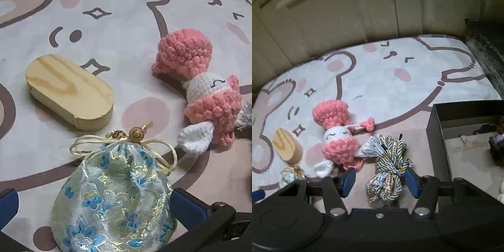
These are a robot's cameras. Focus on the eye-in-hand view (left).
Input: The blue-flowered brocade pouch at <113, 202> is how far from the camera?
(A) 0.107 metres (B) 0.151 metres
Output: (B) 0.151 metres
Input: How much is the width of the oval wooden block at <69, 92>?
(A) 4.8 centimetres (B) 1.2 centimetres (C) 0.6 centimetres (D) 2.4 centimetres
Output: (A) 4.8 centimetres
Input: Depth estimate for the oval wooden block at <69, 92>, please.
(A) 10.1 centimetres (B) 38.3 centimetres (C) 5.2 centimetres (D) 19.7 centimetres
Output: (D) 19.7 centimetres
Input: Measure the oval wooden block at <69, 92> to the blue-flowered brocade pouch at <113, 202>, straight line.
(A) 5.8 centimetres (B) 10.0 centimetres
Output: (B) 10.0 centimetres
